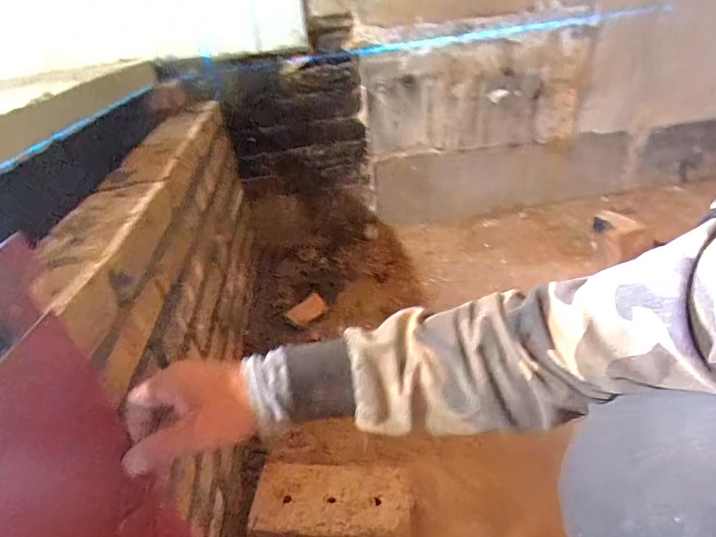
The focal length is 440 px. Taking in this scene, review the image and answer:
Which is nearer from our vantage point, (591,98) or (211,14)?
(211,14)

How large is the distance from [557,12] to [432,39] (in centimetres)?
38.8

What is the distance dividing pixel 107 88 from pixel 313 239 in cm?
78.4

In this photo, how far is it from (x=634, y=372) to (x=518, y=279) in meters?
1.038

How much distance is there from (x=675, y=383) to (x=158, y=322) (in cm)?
53.5

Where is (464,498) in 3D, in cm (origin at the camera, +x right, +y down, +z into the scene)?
(16.0, 34.6, 66.2)

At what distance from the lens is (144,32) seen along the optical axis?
1.349 m

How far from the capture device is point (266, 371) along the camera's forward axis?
0.362 m

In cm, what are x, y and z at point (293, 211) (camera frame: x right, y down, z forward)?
(-22.7, -19.9, 154.1)

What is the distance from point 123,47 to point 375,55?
0.810 meters

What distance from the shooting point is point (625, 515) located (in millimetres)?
234

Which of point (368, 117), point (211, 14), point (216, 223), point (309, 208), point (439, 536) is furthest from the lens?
point (309, 208)

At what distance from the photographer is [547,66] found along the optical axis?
53.69 inches

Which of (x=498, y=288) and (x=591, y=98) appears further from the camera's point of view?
(x=591, y=98)

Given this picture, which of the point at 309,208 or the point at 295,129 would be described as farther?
the point at 309,208

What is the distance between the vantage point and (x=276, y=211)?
1526 mm

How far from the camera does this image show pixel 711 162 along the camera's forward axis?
1.705 m

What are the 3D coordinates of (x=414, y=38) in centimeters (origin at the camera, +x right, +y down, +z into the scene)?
(16.8, -68.5, 131.0)

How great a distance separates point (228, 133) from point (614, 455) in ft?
4.226

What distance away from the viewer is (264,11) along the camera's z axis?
1094 mm

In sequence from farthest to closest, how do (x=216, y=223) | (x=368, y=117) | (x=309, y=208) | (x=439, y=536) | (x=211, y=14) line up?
(x=309, y=208)
(x=368, y=117)
(x=211, y=14)
(x=216, y=223)
(x=439, y=536)

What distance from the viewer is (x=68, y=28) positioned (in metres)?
1.395

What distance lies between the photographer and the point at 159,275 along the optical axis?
1.929 ft
